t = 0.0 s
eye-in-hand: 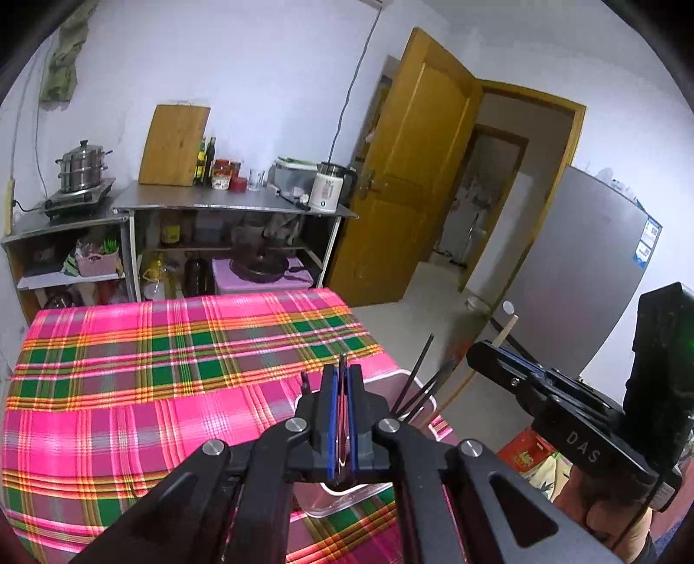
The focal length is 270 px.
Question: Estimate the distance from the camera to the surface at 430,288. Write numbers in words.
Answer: Nine feet

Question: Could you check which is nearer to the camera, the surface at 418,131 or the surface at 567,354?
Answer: The surface at 567,354

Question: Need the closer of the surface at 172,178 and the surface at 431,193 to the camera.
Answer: The surface at 172,178

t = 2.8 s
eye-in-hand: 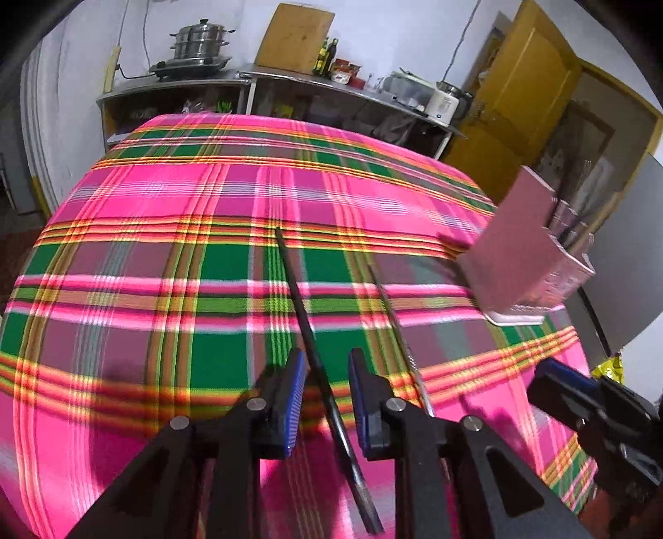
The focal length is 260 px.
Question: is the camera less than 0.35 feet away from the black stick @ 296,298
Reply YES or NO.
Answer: NO

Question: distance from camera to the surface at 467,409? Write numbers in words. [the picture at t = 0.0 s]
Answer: Four feet

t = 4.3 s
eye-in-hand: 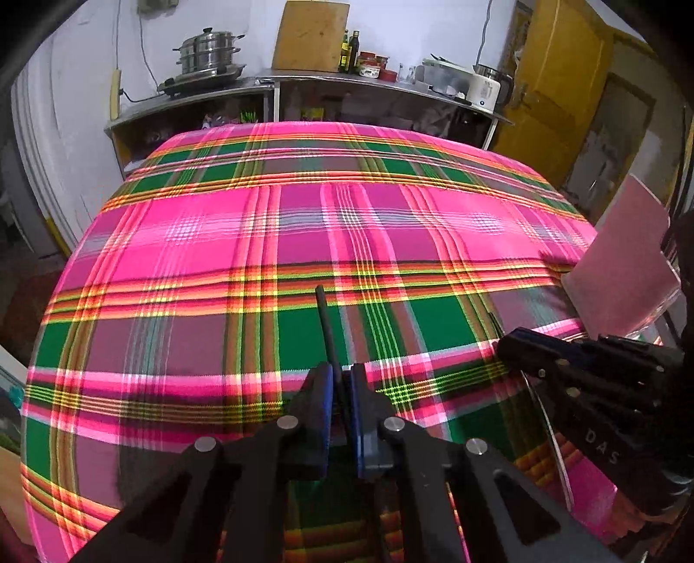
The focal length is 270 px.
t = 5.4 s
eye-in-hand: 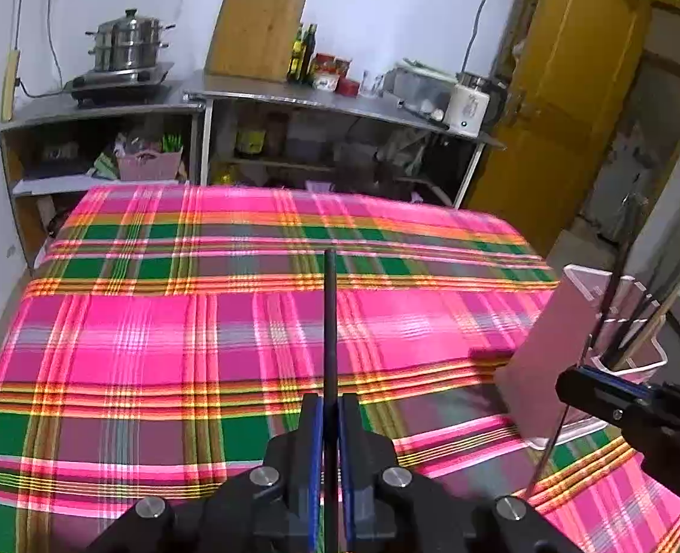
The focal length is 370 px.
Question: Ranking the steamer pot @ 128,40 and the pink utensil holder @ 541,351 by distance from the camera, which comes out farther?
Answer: The steamer pot

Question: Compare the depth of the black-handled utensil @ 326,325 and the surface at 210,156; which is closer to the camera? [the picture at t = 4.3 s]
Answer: The black-handled utensil @ 326,325

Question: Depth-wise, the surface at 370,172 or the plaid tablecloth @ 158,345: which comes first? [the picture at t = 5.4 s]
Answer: The plaid tablecloth @ 158,345

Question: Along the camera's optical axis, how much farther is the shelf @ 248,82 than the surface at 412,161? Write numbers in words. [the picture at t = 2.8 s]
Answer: One foot

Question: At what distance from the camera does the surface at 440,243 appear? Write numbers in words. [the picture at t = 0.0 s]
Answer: Twelve feet

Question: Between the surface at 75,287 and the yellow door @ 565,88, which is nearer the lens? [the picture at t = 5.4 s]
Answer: The surface at 75,287

